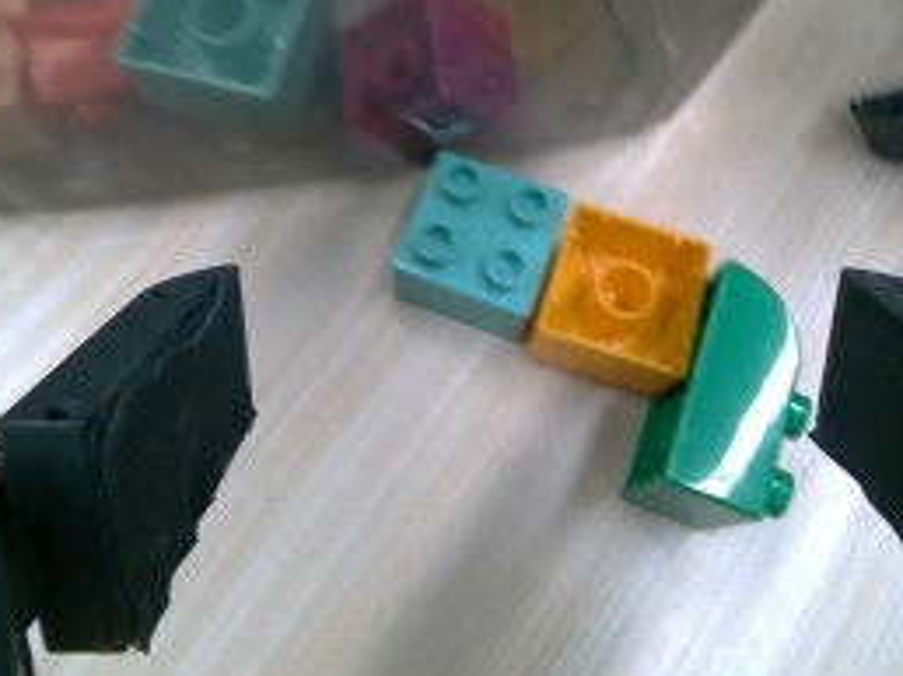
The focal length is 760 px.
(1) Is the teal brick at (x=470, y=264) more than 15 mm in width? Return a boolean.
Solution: True
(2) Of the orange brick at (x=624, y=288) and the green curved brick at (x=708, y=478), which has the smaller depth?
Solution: green curved brick
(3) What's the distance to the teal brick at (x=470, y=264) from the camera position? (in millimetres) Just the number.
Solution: 166
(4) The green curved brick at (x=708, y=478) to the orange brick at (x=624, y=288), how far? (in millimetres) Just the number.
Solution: 45
